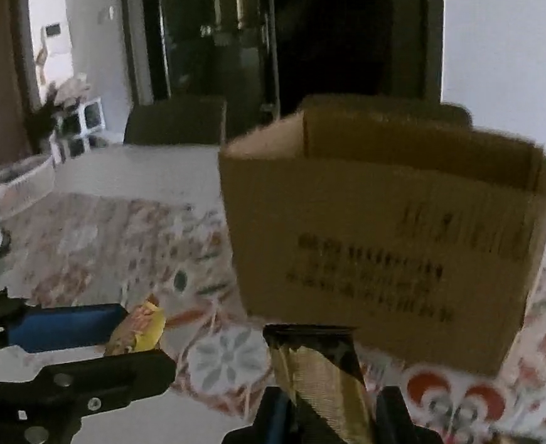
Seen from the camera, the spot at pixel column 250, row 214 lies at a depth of 28.5 cm.
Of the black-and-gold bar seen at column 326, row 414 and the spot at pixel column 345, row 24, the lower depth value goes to the black-and-gold bar seen at column 326, row 414.
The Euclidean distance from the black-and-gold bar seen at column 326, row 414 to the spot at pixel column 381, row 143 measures 29.1 cm.
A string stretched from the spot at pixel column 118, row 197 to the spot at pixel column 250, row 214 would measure 48.2 cm.
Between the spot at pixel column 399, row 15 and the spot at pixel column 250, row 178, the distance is 143.9 cm.
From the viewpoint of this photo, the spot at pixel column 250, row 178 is 26.9 cm away.
